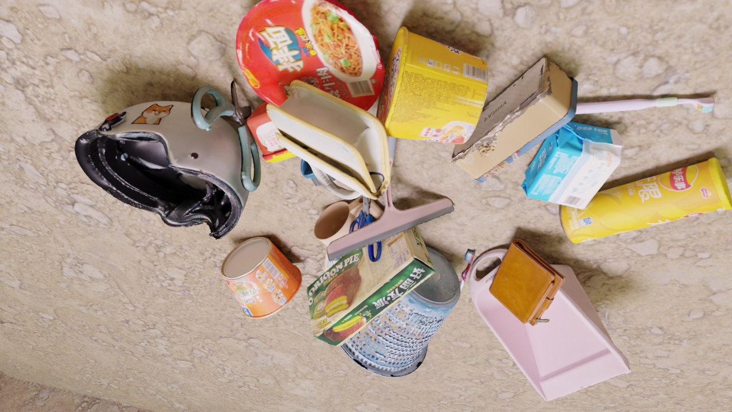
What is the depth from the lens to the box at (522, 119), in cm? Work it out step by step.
Edge pixels: (462, 169), (572, 77)
Physical size across the line of sight ≈ 18.5 cm
Apparent size = √((572 − 462)² + (169 − 77)²) = 143 px
Focal length ≈ 520 px
Distance from the camera = focal length × physical size / apparent size = 520 × 18.5 / 143 = 67.3 cm
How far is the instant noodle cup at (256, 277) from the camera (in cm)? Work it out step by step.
Edge pixels: (234, 248), (285, 305)
Physical size across the line of sight ≈ 16.1 cm
Apparent size = √((285 − 234)² + (305 − 248)²) = 76 px
Distance from the camera = focal length × physical size / apparent size = 520 × 16.1 / 76 = 110.2 cm
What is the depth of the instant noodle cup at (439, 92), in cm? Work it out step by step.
Edge pixels: (429, 38), (406, 138)
Physical size across the line of sight ≈ 12.7 cm
Apparent size = √((429 − 406)² + (138 − 38)²) = 103 px
Distance from the camera = focal length × physical size / apparent size = 520 × 12.7 / 103 = 64.1 cm
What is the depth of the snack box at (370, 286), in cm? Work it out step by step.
Edge pixels: (311, 324), (422, 239)
Physical size across the line of sight ≈ 24.1 cm
Apparent size = √((422 − 311)² + (324 − 239)²) = 140 px
Distance from the camera = focal length × physical size / apparent size = 520 × 24.1 / 140 = 89.5 cm
